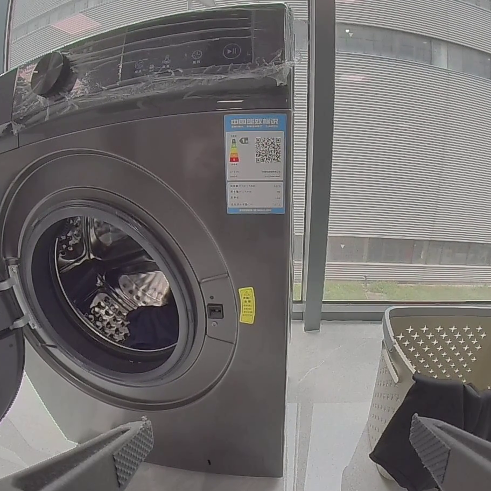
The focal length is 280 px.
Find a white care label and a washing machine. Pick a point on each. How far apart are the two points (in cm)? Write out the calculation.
White care label: at (256, 138), depth ≈ 27.6 cm
Washing machine: at (123, 167), depth ≈ 29.8 cm
Offset in the image plane ≈ 16.4 cm
Depth offset = 29.8 - 27.6 = 2.2 cm
Straight-line distance = √(offset in the image plane² + depth offset²) = √(16.4² + 2.2²) = 16.5 cm
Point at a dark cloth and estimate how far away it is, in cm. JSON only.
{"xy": [489, 414], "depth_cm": 38.7}
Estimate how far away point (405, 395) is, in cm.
44.0
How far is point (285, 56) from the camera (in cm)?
23.3
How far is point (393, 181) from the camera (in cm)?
102.7
